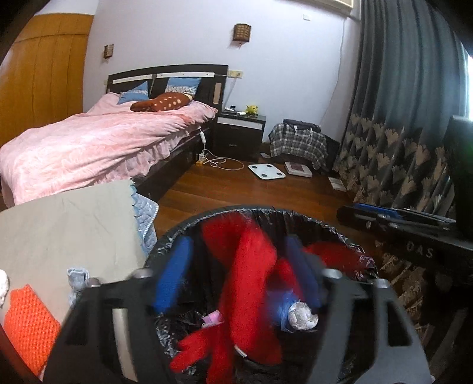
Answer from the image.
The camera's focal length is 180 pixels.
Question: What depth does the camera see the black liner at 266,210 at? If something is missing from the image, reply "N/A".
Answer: The black liner at 266,210 sits about 13.6 inches away.

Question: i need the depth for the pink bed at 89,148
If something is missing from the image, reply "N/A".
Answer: Close to 22.1 inches.

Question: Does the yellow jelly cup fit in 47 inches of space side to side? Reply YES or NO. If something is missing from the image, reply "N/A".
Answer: N/A

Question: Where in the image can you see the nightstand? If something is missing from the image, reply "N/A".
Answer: 239,136

